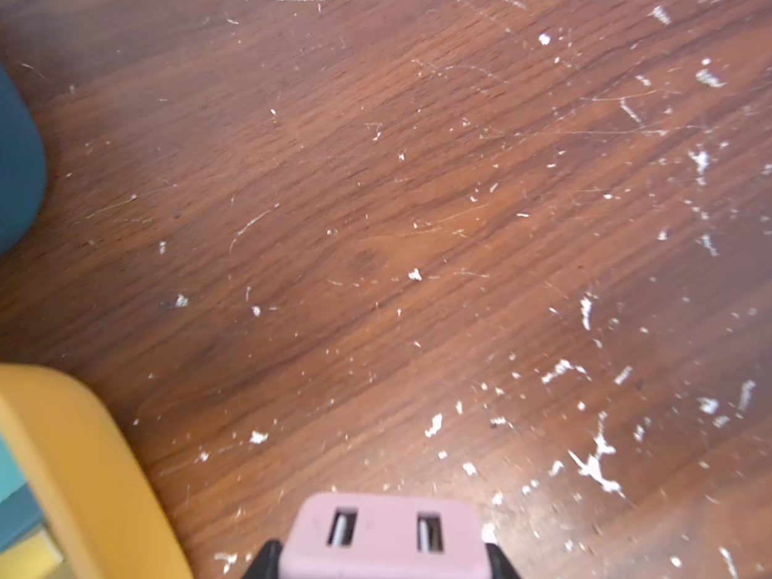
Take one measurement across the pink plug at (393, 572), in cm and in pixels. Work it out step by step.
Physical size: about 3.7 cm
Edges: (278, 572), (491, 572)
Apparent size = 491 - 278 = 213 px
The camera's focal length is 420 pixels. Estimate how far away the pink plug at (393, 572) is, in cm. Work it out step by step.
Depth = focal length * physical size / apparent size = 420 * 3.7 / 213 = 7.3 cm
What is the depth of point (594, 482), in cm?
18.8
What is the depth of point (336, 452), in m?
0.18
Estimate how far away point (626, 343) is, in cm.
19.1
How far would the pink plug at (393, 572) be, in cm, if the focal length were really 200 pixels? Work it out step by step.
Depth = focal length * physical size / apparent size = 200 * 3.7 / 213 = 3.5 cm
